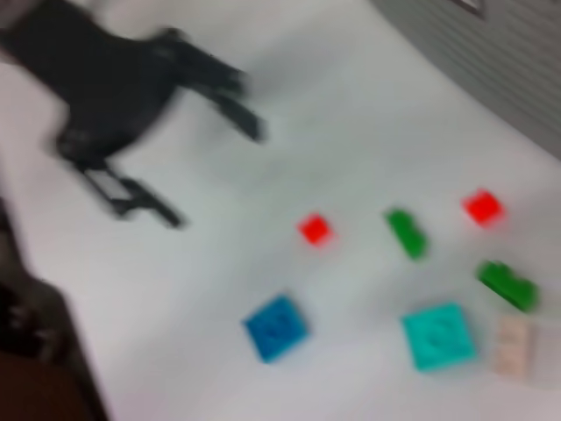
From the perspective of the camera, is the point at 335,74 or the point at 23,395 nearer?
the point at 335,74

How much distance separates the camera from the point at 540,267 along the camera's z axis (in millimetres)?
295

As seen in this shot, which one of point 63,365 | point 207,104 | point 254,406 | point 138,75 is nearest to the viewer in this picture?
point 138,75

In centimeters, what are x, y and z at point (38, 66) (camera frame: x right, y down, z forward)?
(-13.4, -8.0, 29.1)

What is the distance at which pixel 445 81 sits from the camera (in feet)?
1.21

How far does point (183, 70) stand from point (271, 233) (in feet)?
0.44

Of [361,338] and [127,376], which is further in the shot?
[127,376]

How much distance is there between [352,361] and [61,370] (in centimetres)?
113.0

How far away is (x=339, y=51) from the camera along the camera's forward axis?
41.9cm

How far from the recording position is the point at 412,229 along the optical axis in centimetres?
32.0

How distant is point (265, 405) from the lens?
0.32m

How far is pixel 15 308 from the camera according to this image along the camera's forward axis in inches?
53.34

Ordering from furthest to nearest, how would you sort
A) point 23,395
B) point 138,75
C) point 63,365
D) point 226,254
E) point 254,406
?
point 63,365 > point 23,395 > point 226,254 > point 254,406 > point 138,75

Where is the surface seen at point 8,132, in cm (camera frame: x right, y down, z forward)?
(-28.4, -8.2, 54.8)

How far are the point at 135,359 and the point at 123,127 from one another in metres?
0.17

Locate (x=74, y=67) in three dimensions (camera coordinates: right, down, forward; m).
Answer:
(-0.113, -0.078, 0.288)

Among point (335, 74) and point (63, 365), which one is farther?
point (63, 365)

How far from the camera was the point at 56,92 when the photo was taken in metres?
0.29

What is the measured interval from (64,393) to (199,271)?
99.0 cm

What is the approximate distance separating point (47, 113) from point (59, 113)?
17 mm

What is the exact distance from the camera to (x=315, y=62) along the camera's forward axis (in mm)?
424

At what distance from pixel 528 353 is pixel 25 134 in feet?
1.60

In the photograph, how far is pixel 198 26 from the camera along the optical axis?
501 mm
